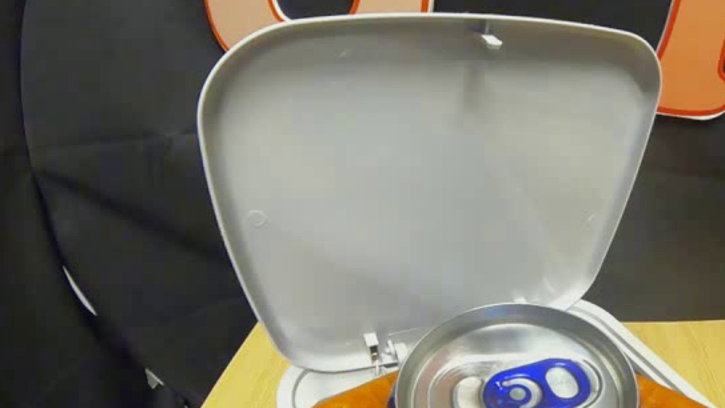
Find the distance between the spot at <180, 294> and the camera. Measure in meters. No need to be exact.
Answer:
0.74 meters
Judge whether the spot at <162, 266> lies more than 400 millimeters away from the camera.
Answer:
yes
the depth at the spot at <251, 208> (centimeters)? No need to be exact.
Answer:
19 centimeters
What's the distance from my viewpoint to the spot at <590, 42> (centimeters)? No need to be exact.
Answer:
16 centimeters
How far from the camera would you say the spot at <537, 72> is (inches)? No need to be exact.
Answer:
7 inches
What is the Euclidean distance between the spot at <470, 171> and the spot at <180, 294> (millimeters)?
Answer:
697 millimeters
